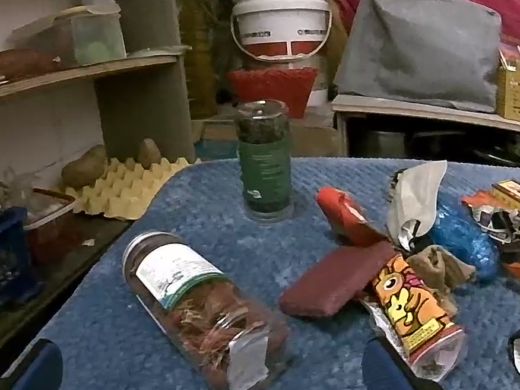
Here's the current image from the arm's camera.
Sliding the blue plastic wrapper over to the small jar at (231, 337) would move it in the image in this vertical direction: down.
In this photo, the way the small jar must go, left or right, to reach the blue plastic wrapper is right.
